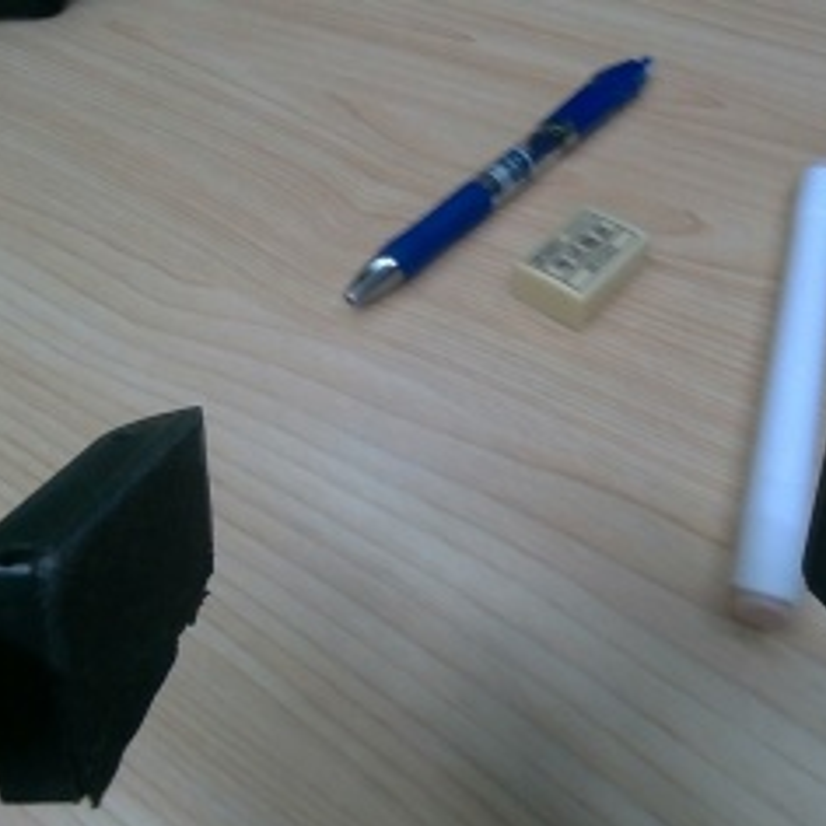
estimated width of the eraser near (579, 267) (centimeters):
2.2
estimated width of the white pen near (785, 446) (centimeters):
1.3
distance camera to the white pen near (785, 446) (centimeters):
16.5
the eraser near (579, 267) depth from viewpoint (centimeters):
19.6
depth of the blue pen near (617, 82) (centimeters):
25.3
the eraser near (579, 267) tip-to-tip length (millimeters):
33
